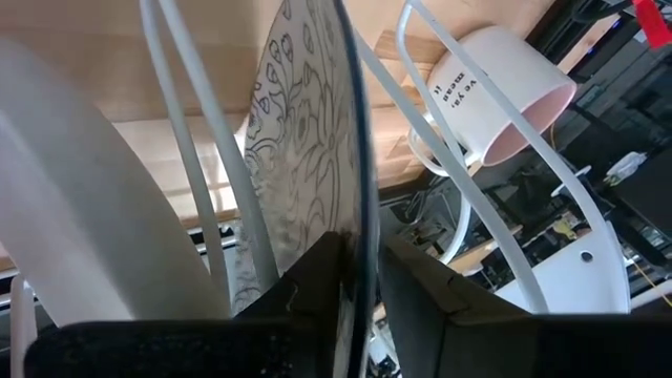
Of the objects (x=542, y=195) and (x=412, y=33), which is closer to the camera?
(x=412, y=33)

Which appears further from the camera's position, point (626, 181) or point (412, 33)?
point (626, 181)

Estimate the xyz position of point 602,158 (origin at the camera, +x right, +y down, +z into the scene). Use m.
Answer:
(2.631, -0.282, 3.336)

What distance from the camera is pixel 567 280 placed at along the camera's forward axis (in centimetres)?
15.8

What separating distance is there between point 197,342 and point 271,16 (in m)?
0.193

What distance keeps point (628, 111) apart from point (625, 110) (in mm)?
28

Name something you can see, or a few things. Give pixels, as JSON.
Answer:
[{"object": "white plate", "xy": [72, 219]}, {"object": "grey-speckled patterned plate", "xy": [305, 137]}]

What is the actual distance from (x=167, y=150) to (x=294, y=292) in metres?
0.195

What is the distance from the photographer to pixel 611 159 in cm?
328.9

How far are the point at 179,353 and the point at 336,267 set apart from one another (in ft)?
0.163

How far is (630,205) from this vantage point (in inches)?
124.87

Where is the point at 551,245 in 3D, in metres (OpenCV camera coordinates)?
(2.140, 0.577, 3.353)

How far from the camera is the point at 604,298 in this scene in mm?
147

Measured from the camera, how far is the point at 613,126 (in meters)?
3.466

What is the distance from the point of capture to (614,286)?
0.143 metres

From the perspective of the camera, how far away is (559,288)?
0.529 feet

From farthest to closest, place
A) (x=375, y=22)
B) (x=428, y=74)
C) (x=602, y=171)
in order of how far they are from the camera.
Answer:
(x=602, y=171) → (x=428, y=74) → (x=375, y=22)

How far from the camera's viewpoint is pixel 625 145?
3.285 meters
